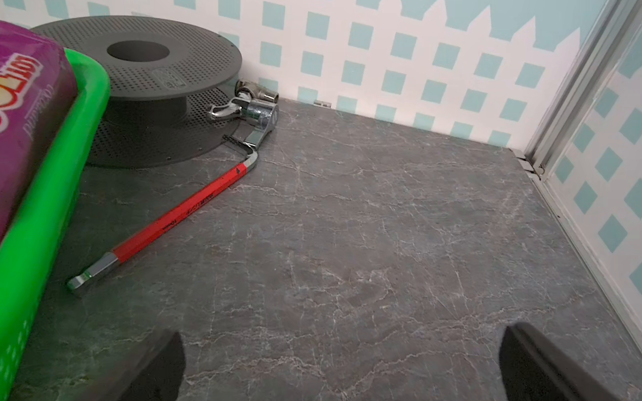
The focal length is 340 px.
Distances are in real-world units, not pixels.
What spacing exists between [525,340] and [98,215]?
11.43 inches

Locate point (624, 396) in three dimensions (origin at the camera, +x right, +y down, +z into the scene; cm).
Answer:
(20.5, 12.2, 23.1)

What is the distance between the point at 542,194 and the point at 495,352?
247mm

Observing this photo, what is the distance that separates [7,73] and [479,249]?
0.34 m

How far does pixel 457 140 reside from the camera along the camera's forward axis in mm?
450

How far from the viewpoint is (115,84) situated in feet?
0.94

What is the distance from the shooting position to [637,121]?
1.058 ft

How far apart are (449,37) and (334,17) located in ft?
0.51

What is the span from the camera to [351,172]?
0.36 m

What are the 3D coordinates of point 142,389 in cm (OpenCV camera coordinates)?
(-4.0, 3.9, 8.4)

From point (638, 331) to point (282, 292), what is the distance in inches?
12.50

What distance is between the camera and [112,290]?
0.23m

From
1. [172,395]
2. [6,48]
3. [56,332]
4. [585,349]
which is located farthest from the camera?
[585,349]

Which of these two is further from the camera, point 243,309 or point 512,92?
point 512,92

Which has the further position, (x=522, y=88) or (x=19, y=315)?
(x=522, y=88)

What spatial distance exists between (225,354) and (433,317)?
142 mm

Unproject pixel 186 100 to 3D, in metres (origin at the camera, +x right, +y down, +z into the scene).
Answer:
(-0.118, -0.084, 0.302)

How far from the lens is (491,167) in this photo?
0.42m

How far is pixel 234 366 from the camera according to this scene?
209 mm

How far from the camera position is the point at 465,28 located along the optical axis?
41.2 centimetres

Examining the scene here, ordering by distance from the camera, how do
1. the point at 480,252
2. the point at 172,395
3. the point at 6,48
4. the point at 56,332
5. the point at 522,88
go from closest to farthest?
the point at 172,395 → the point at 6,48 → the point at 56,332 → the point at 480,252 → the point at 522,88

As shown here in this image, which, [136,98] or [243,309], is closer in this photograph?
[243,309]

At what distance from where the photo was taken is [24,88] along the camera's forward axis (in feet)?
0.55
